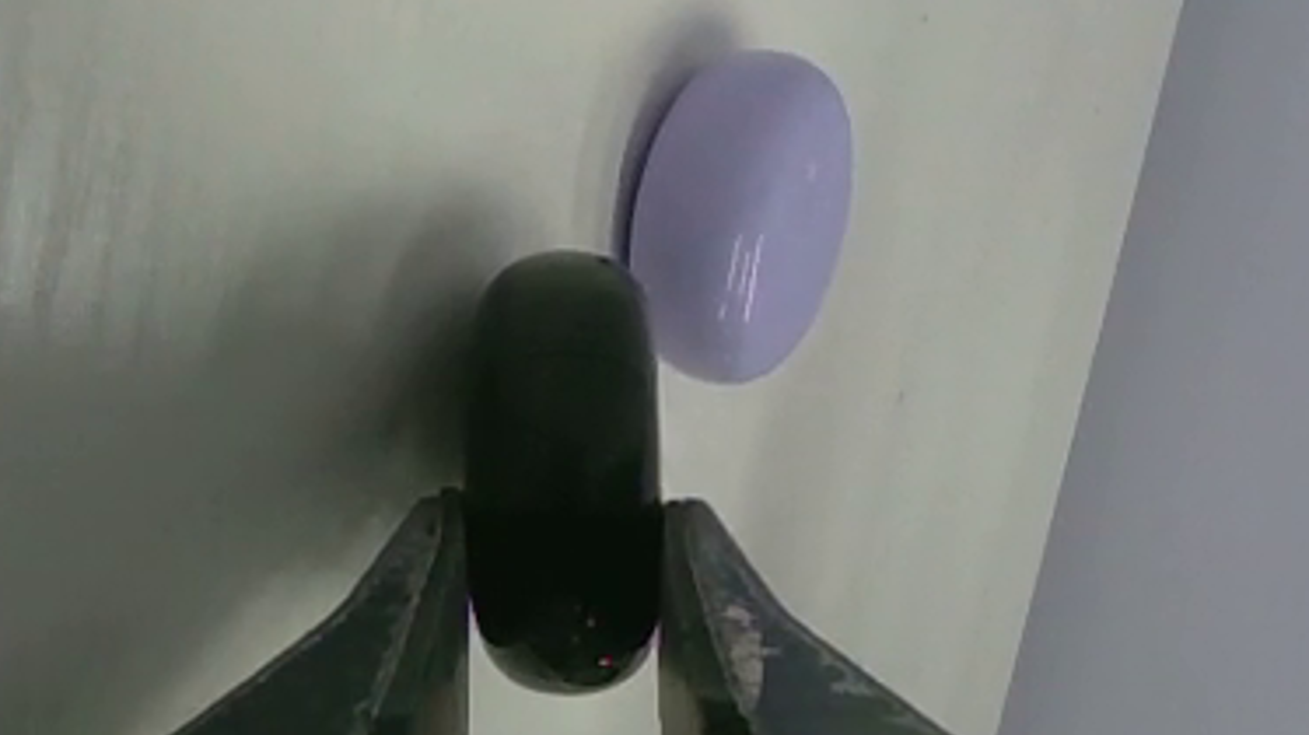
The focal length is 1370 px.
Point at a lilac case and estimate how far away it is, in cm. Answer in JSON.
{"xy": [740, 208], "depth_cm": 18.3}
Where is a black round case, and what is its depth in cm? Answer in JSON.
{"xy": [565, 470], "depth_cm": 13.4}
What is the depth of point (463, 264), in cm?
15.6
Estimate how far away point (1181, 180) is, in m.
0.741
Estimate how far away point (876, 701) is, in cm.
9.2
